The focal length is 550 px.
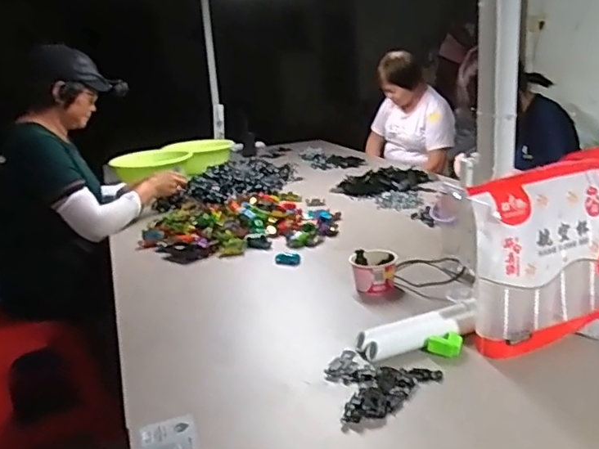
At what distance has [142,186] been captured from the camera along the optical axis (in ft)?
5.618

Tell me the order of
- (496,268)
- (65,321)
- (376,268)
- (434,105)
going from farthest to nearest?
(434,105) > (65,321) > (376,268) > (496,268)

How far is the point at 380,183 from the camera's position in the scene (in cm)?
180.6

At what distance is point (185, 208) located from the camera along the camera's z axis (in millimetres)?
1672

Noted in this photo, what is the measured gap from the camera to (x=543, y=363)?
2.549 ft

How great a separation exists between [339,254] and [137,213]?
2.128ft

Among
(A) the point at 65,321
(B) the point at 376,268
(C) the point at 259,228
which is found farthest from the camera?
(A) the point at 65,321

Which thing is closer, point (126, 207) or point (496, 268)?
point (496, 268)

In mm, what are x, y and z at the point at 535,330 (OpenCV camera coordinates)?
(373, 168, 838)

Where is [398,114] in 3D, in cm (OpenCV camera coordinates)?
(45.4, -50.5, 249.6)

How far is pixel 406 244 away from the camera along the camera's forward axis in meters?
1.394

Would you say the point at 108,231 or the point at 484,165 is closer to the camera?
the point at 484,165

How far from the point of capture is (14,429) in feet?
5.395

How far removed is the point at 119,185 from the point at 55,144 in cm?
33.0

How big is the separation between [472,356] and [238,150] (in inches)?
73.97

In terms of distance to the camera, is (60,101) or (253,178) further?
(253,178)

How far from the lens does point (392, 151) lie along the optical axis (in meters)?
2.499

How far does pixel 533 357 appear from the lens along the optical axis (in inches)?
31.13

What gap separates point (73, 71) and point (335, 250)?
888mm

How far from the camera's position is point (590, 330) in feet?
2.749

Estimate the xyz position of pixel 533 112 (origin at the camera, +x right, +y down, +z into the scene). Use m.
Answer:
(0.730, -0.350, 1.657)

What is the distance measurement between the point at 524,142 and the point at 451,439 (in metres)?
1.236

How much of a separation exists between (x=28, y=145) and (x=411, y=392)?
4.149ft
